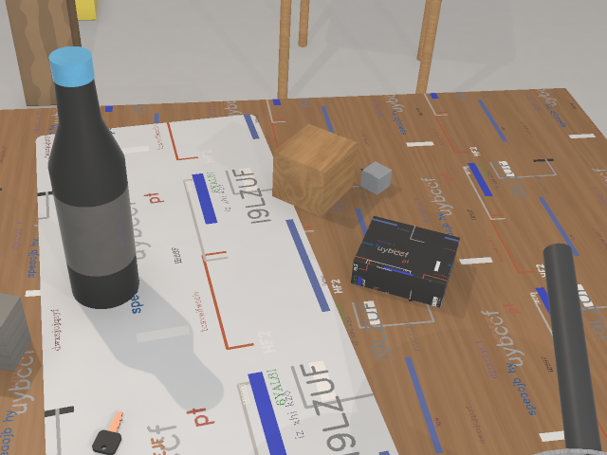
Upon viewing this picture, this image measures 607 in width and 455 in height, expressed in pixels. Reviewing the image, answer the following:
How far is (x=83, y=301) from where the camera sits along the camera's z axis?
2.273 feet

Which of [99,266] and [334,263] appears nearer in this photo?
[99,266]

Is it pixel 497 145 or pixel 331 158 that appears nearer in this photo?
pixel 331 158

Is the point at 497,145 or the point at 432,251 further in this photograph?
the point at 497,145

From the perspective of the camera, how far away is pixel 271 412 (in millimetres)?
619

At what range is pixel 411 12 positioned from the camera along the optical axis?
2.753 m

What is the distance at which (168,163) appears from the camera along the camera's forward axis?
2.843ft

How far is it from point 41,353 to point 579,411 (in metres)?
0.422

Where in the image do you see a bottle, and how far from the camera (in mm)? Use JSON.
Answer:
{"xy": [90, 189], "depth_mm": 610}

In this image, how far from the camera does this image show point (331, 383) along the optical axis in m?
0.644

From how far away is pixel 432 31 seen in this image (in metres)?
2.012

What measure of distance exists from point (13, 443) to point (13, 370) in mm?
70

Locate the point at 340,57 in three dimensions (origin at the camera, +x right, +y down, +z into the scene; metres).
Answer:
(0.115, -0.535, 2.475)

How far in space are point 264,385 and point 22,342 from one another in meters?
0.201

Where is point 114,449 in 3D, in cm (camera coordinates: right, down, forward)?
(-14.0, 16.4, 58.2)

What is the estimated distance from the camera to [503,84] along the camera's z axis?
2393mm

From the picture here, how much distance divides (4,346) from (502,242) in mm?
476

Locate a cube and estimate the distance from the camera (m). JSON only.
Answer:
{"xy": [376, 177], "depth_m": 0.831}

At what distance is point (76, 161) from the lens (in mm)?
599
